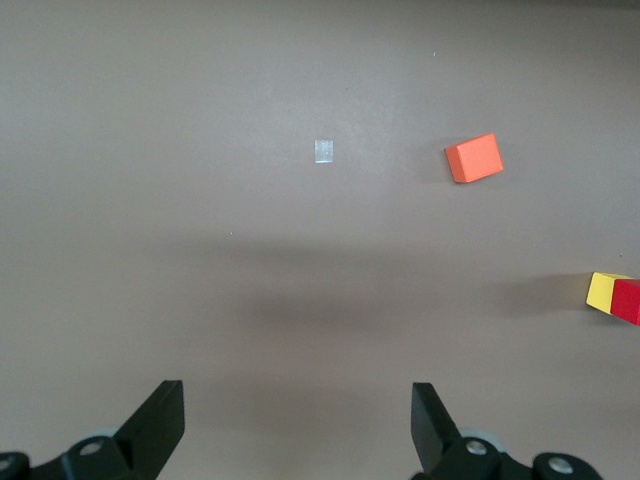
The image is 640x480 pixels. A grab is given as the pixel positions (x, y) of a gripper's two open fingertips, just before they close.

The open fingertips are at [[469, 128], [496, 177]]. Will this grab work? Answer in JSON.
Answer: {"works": true}

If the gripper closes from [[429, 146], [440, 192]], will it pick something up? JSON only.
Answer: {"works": false, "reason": "misses"}

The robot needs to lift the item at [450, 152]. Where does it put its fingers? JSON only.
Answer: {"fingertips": [[462, 134], [483, 182]]}

